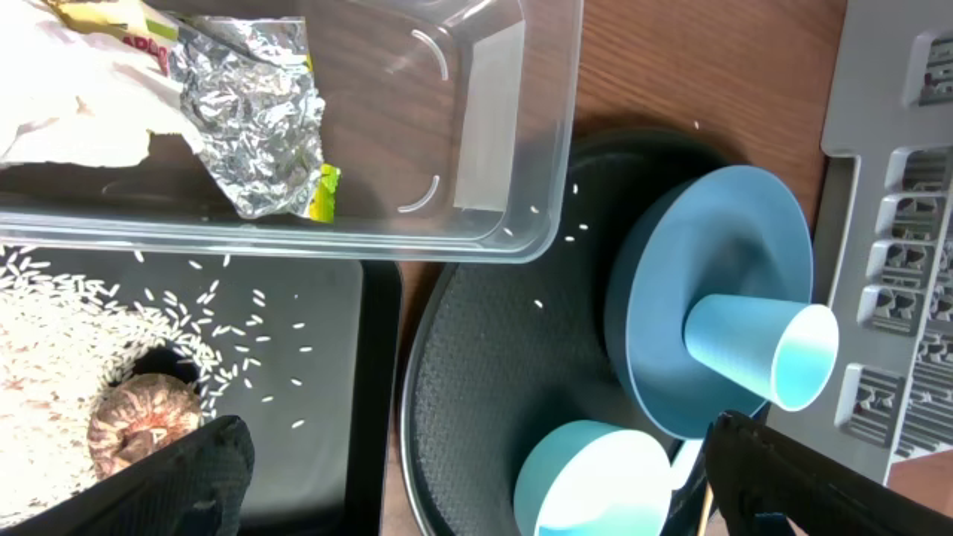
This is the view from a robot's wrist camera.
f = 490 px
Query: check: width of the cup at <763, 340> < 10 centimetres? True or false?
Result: true
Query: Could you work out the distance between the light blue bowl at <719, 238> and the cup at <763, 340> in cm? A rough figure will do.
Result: 10 centimetres
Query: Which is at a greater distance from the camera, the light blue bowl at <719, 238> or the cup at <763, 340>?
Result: the light blue bowl
